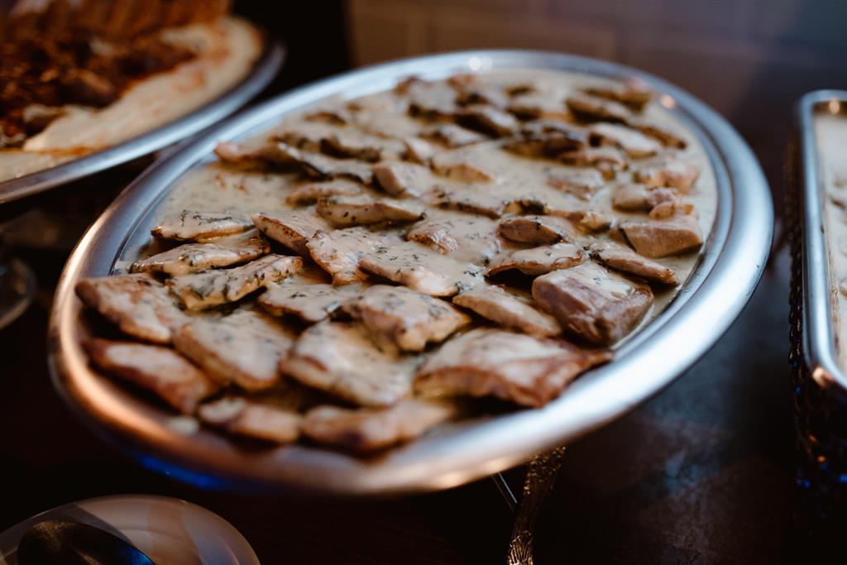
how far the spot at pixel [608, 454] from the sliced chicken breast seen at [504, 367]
25.6 centimeters
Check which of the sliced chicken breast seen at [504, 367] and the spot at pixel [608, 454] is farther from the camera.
the spot at pixel [608, 454]
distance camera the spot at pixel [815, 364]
52.7 centimeters
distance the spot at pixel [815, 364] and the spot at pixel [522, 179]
28.4 centimeters
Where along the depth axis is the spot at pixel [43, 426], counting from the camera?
75.1 centimeters
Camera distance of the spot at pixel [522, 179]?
73.8 centimeters
